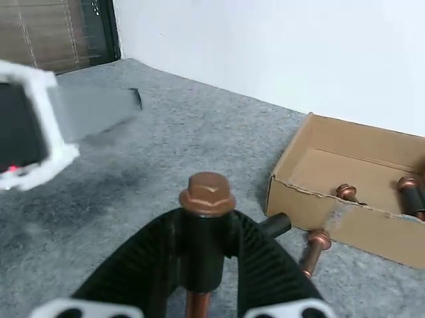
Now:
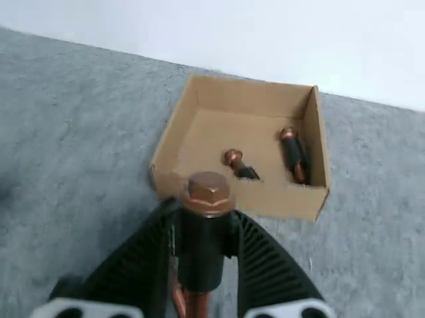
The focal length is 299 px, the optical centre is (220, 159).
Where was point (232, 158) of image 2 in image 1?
[345, 192]
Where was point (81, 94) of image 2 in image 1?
[204, 120]
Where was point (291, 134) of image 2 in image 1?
[411, 183]
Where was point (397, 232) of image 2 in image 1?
out of view
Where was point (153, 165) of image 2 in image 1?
[273, 176]
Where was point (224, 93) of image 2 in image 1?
[340, 135]
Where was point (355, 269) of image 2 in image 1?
out of view
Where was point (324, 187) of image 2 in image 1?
out of view
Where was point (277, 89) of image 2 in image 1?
[400, 137]
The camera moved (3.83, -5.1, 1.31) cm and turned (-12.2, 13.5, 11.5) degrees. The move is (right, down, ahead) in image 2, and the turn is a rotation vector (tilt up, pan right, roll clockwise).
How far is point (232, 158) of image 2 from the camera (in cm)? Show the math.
Same point in image 1: (345, 192)
Lens distortion: small
Corrected for the turn = (345, 192) rotated by (12.2, -13.5, -11.5) degrees = (267, 111)
Disparity in y = 111 − 158 = -47 px
Pixels from centre = 111 − 159 = -48 px
Depth = (focal length × move down − pixels from centre × move ahead) / disparity = (299 × (-5.1) − (-48) × 1.31) / (-47) = (-1524.9 − (-62.88)) / (-47) = -1462.02 / (-47) = 31.1 cm
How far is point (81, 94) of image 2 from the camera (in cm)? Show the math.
Same point in image 1: (204, 120)
Lens distortion: small
Corrected for the turn = (204, 120) rotated by (12.2, -13.5, -11.5) degrees = (113, 61)
Disparity in y = 61 − 94 = -33 px
Pixels from centre = 61 − 159 = -98 px
Depth = (focal length × move down − pixels from centre × move ahead) / disparity = (299 × (-5.1) − (-98) × 1.31) / (-33) = (-1524.9 − (-128.38)) / (-33) = -1396.52 / (-33) = 42.3 cm
